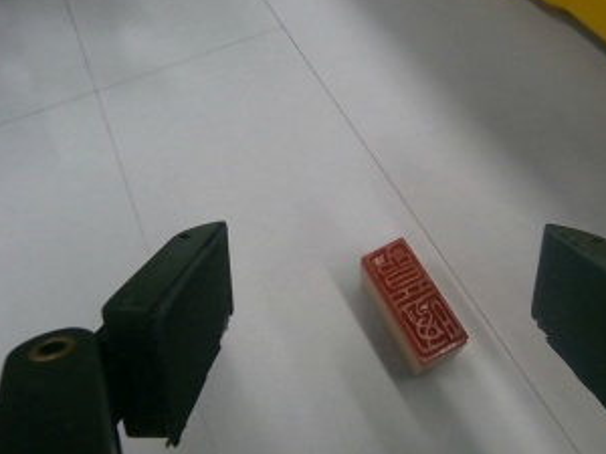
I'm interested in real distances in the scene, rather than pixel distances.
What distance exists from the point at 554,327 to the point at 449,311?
0.031 m

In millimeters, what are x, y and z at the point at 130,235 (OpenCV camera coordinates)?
(-64, 3, 170)

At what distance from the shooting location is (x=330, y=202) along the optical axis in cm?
16.7

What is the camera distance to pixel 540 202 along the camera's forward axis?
0.515ft

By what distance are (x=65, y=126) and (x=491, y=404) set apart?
0.200 m

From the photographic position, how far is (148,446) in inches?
5.20

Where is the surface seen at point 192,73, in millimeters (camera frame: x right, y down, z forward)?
(-50, -71, 208)

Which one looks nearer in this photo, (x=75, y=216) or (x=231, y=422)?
(x=231, y=422)

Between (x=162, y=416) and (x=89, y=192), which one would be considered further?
(x=89, y=192)

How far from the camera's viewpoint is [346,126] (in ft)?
0.605

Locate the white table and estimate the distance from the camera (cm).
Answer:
(118, 138), 19.3 cm

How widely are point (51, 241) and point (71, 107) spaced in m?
0.067

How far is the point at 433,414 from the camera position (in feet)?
0.420

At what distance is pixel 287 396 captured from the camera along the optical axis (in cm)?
13.6

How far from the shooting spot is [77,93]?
20.8cm

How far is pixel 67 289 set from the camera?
16.2 cm

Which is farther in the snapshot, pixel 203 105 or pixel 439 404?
pixel 203 105

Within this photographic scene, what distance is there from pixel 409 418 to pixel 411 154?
9.9 cm
